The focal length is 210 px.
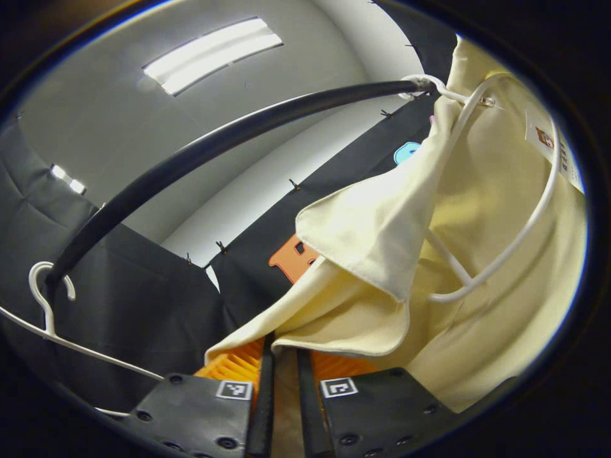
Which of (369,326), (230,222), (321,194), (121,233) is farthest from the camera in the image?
(230,222)

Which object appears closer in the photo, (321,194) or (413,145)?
(413,145)

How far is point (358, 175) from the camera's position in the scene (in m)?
0.866

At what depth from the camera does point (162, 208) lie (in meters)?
1.414

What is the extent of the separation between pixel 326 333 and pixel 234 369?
62 mm

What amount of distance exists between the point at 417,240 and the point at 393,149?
2.830 ft

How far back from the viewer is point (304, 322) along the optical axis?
11.8cm

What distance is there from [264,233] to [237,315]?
483 mm

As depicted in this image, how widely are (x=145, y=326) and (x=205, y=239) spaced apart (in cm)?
96.6

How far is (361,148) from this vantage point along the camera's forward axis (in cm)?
91.9

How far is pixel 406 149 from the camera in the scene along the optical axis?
746mm

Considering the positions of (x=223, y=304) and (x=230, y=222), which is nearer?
(x=223, y=304)

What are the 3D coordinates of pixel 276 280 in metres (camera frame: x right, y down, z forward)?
(-0.121, 0.254, 0.843)

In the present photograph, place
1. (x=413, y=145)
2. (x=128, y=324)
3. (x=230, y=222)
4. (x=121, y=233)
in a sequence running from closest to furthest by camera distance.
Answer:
(x=128, y=324) < (x=121, y=233) < (x=413, y=145) < (x=230, y=222)

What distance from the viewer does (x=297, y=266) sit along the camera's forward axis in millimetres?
832

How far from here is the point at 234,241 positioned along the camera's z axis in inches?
43.36

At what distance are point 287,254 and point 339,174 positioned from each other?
487mm

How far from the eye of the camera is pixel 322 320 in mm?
122

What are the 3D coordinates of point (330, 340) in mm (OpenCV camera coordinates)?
(17, 77, 106)

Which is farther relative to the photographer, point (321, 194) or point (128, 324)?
point (321, 194)

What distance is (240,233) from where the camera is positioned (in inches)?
43.60

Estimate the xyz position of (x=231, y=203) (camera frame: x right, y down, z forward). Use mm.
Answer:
(-548, -221, 1433)

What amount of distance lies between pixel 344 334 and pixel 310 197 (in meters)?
0.901
